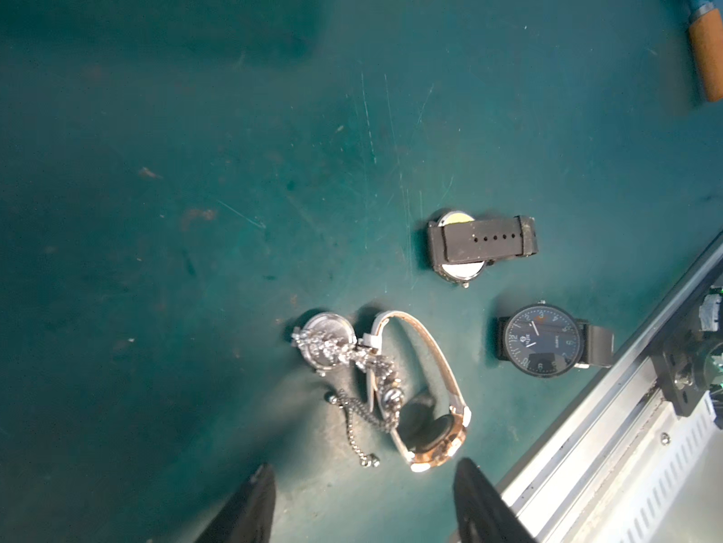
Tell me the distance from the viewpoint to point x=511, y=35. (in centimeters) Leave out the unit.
21.9
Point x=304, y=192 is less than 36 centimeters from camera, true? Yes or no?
yes
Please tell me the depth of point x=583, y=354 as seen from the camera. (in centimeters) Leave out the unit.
16.7
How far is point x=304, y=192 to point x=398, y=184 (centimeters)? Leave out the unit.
5.3
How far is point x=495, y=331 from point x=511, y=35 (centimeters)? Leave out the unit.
19.3
